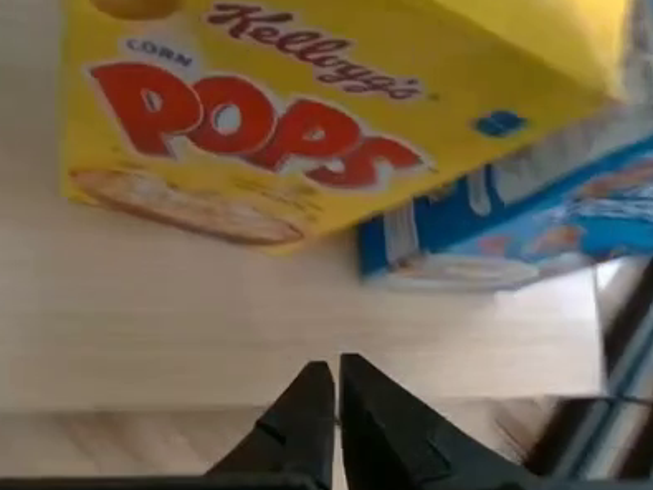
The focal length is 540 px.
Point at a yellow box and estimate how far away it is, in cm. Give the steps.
Pixel: (281, 106)
Edge pixels: (66, 117), (581, 117)
Apparent span = 581 - 66 = 515 px
Actual span ~ 9.9 cm
Depth = focal length * actual span / apparent span = 540 * 9.9 / 515 = 10.4 cm
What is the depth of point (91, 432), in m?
0.198
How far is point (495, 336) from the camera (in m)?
0.217
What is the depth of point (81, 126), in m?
0.115
